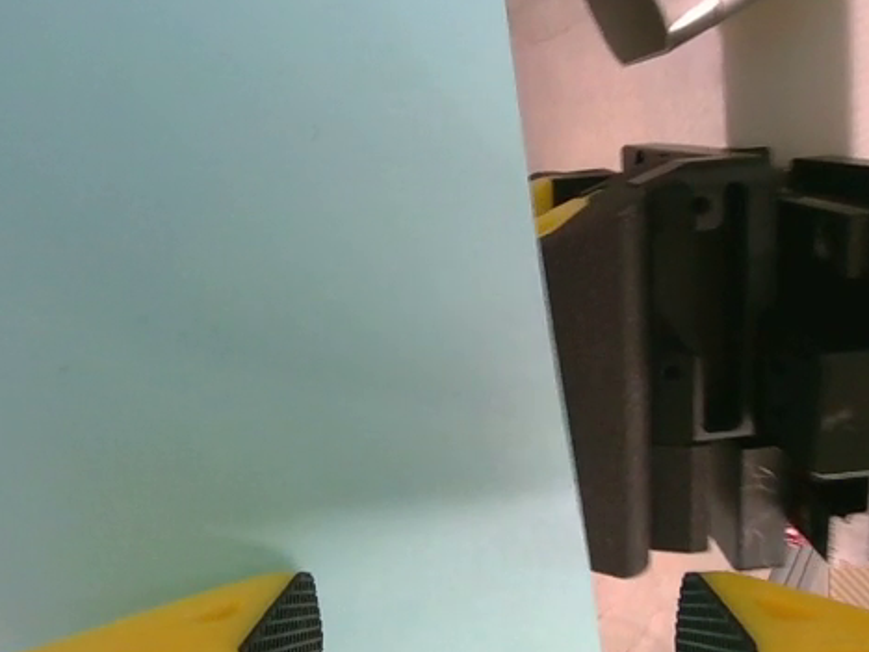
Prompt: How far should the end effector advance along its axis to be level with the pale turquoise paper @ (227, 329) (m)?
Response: approx. 0.005 m

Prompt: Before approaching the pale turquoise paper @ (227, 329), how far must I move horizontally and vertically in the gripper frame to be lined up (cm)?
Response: left: 3.0 cm, up: 3.7 cm

